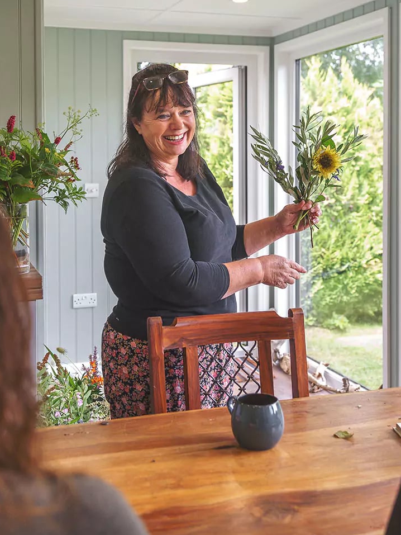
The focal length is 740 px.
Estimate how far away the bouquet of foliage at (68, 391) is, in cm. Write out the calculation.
Edges: (60, 347), (60, 425)
Actual span: about 30.9 cm
Apparent span = 425 - 347 = 78 px
Depth = focal length * actual span / apparent span = 740 * 30.9 / 78 = 293.2 cm
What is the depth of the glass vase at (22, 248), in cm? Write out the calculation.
Edges: (3, 205), (24, 274)
Actual span: about 24.7 cm
Apparent span = sqrt((24 - 3)^2 + (274 - 205)^2) = 72 px
Depth = focal length * actual span / apparent span = 740 * 24.7 / 72 = 253.9 cm
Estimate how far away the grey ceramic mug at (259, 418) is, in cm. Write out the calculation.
Edges: (256, 393), (256, 451)
Actual span: about 10.9 cm
Apparent span = 451 - 393 = 58 px
Depth = focal length * actual span / apparent span = 740 * 10.9 / 58 = 139.1 cm
